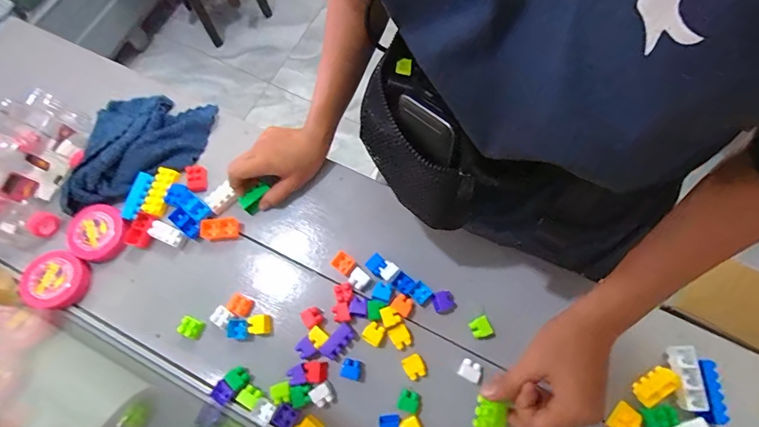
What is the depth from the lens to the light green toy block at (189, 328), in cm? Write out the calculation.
Edge pixels: (179, 321), (201, 333)
Actual size across the view: about 2.8 cm
Size in the image = sqrt((201 - 179)^2 + (333 - 321)^2) = 25 px
Focal length: about 400 px
Distance = focal length * actual size / size in the image = 400 * 2.8 / 25 = 44.8 cm
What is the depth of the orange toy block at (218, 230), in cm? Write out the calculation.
Edge pixels: (199, 230), (241, 227)
Actual size across the view: about 5.1 cm
Size in the image = sqrt((241 - 199)^2 + (230 - 227)^2) = 42 px
Distance = focal length * actual size / size in the image = 400 * 5.1 / 42 = 48.6 cm
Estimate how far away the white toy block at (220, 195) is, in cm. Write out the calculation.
Edge pixels: (210, 208), (233, 189)
Actual size across the view: about 3.7 cm
Size in the image = sqrt((233 - 210)^2 + (208 - 189)^2) = 30 px
Distance = focal length * actual size / size in the image = 400 * 3.7 / 30 = 49.3 cm
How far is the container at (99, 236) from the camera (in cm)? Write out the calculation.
Edge pixels: (66, 233), (124, 233)
Actual size across the view: about 7.1 cm
Size in the image = 124 - 66 = 58 px
Distance = focal length * actual size / size in the image = 400 * 7.1 / 58 = 49.0 cm
